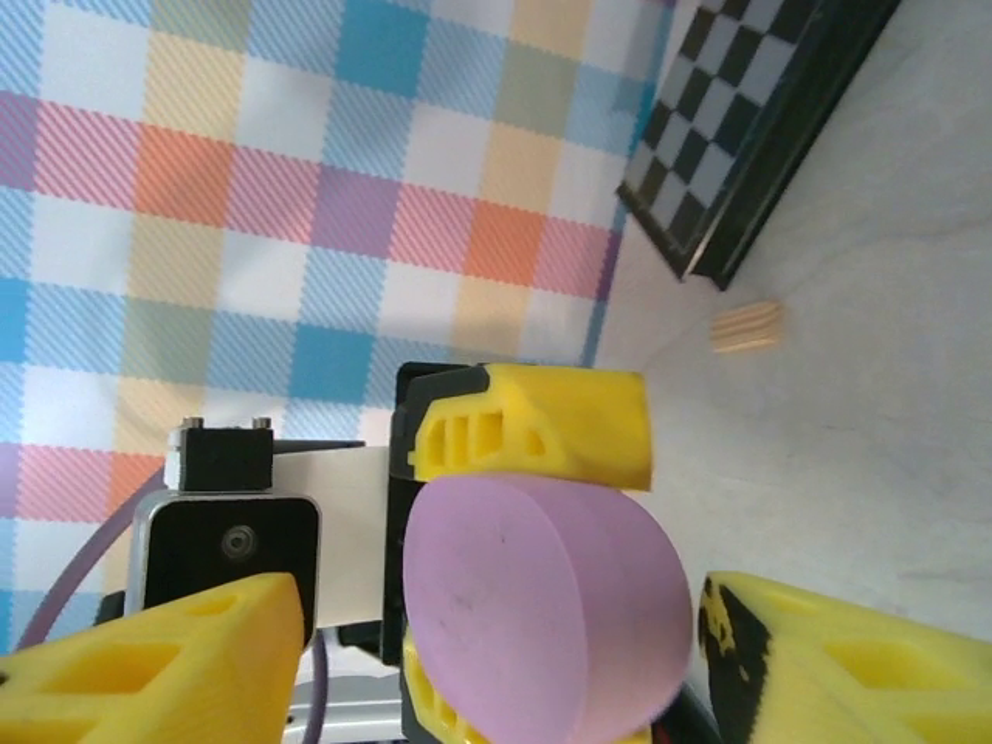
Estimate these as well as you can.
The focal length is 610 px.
the small wooden block at pixel column 752, row 326 width (real) (inches)	1.3
